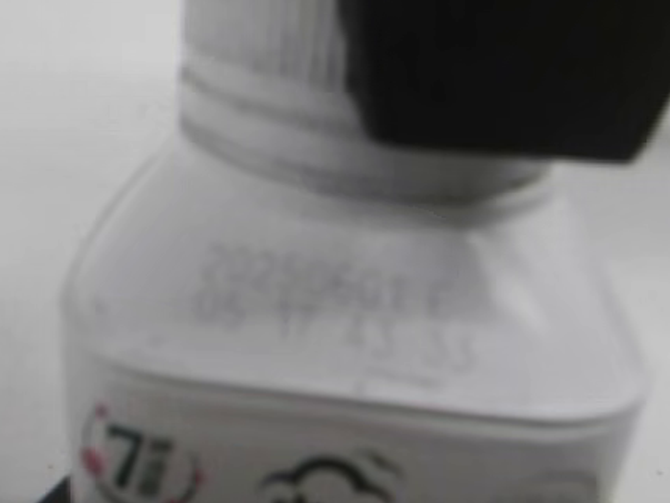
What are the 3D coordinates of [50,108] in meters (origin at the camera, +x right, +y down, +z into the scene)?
(-0.126, -0.063, 0.335)

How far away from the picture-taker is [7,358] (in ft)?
0.66

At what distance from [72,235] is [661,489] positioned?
186 mm

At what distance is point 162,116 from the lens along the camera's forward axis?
337 millimetres

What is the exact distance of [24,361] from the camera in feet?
0.66

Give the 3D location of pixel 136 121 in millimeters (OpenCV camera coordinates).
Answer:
(-86, -57, 332)

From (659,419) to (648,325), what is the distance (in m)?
0.04

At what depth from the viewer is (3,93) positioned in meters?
0.34

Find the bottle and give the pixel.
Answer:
[343, 427]

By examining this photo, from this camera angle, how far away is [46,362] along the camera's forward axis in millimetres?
201

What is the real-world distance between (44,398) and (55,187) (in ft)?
0.36

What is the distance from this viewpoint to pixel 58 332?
211mm

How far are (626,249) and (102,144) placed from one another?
0.668ft

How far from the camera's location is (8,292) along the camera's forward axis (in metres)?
0.22

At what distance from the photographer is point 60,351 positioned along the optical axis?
0.672ft

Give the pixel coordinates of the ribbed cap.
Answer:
(257, 19)
